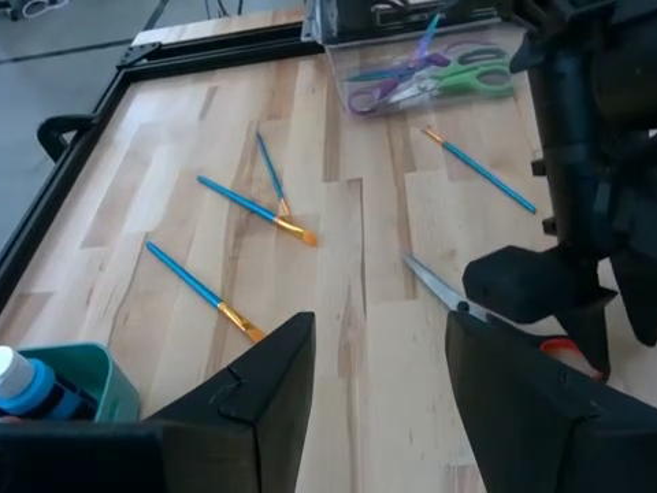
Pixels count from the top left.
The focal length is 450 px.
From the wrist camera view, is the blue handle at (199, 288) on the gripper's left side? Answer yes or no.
yes
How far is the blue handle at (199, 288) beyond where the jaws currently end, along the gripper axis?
0.274 metres
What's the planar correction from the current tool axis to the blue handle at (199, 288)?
left by 0.142 metres, down by 0.116 metres
